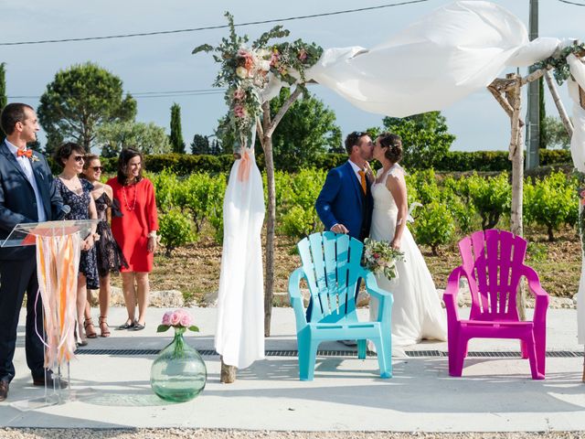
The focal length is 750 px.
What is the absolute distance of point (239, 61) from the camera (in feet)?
17.3

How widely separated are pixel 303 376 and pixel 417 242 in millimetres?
7237

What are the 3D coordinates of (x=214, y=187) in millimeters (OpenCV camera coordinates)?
(-1483, -616, 14258)

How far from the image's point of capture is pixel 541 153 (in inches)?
1180

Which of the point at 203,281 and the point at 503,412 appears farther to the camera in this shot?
the point at 203,281

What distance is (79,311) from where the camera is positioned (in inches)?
252

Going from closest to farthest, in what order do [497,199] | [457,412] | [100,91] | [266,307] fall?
[457,412]
[266,307]
[497,199]
[100,91]

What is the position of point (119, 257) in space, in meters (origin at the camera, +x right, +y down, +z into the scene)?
(-1.56, 0.34, 6.76)

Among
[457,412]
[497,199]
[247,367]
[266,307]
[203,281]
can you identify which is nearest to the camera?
[457,412]

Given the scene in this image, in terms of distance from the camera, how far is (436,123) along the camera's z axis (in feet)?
112

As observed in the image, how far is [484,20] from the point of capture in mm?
5598

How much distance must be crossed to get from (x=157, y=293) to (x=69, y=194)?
291 centimetres

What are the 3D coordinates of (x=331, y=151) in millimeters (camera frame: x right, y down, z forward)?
(2446, -4288, 47312)

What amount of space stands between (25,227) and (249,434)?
6.00 feet

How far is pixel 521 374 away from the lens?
18.0ft

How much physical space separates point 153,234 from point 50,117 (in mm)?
55847

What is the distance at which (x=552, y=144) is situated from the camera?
52.4 m

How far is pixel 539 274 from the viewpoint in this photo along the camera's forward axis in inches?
410

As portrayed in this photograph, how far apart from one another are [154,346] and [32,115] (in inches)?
93.5

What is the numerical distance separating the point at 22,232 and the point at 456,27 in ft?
11.0

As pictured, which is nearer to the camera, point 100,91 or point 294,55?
point 294,55

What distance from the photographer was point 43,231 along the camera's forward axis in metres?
4.73

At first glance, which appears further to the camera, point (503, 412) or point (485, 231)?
point (485, 231)
